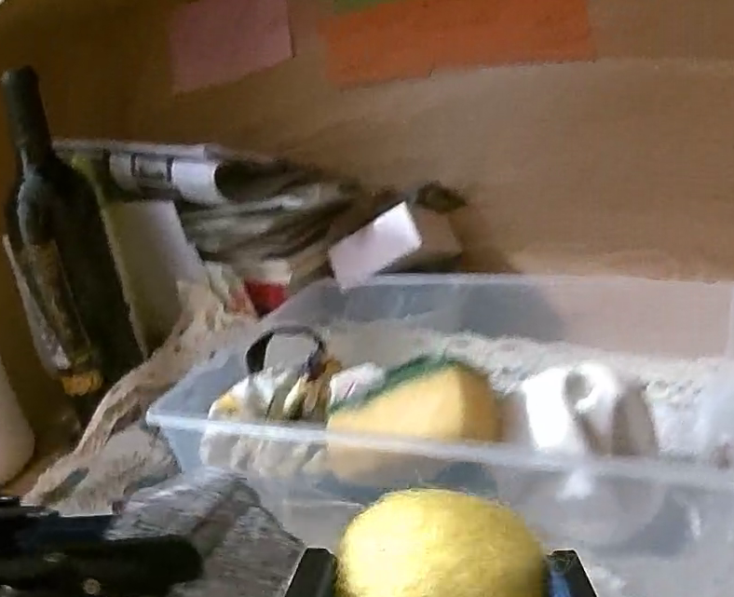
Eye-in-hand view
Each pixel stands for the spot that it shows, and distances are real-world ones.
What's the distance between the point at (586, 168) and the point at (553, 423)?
249 millimetres
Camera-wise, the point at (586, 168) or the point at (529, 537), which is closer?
the point at (529, 537)
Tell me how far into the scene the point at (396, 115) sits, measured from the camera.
436 millimetres
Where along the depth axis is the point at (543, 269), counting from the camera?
422 millimetres
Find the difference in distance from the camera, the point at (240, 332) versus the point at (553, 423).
227 millimetres
